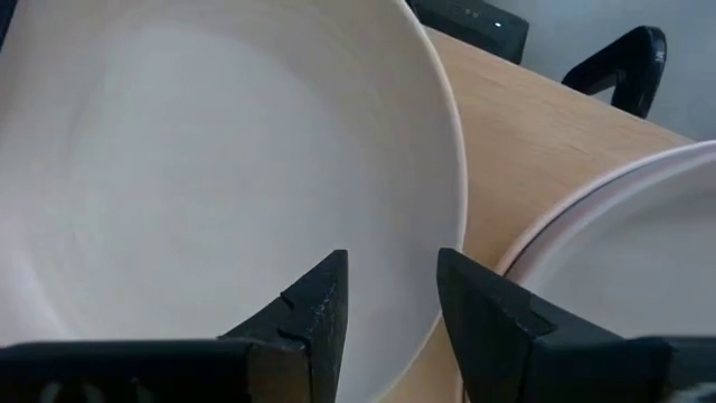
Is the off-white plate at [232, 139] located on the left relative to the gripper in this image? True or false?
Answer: true
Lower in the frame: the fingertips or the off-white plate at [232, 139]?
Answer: the fingertips
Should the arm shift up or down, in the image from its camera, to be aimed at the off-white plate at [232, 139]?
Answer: up
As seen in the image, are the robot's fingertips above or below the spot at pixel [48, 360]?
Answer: above
